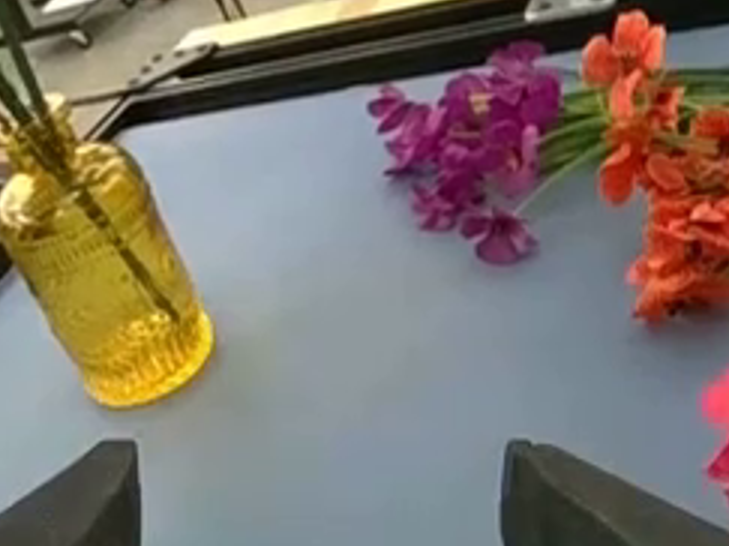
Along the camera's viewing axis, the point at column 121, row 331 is 395 millimetres out.
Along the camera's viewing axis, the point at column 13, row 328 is 494 millimetres out.
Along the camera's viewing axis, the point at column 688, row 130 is 396 millimetres out.
